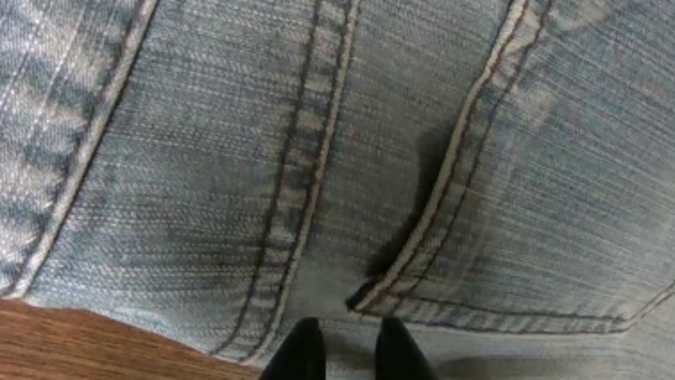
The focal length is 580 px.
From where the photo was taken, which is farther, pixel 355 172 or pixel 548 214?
pixel 548 214

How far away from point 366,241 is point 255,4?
0.053 meters

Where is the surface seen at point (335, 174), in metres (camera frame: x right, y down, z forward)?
(0.000, -0.003, 0.114)

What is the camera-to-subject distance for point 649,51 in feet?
0.458

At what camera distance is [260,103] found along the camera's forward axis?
4.06 inches

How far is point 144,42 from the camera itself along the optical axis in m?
0.091

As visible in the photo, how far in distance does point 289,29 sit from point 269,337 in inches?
2.49

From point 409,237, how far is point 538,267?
0.143 ft

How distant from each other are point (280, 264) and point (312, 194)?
0.051 feet

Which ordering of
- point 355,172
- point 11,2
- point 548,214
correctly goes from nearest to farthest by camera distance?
1. point 11,2
2. point 355,172
3. point 548,214

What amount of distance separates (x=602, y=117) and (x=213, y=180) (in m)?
0.096

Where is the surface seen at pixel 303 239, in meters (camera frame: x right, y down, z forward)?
(-0.007, 0.010, 0.117)

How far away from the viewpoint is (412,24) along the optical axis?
0.111 metres

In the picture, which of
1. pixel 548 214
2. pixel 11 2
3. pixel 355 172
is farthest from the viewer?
pixel 548 214

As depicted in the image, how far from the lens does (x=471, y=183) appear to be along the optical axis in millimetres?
128

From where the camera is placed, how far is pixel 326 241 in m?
0.119

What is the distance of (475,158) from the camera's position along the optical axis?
0.415 feet

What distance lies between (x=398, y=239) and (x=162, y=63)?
0.201ft

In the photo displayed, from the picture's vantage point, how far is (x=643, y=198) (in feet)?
0.520

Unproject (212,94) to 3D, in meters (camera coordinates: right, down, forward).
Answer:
(-0.021, -0.016, 0.099)

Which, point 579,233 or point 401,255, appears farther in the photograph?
point 579,233

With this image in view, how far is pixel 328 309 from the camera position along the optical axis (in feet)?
0.422

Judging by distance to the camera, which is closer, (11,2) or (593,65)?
(11,2)
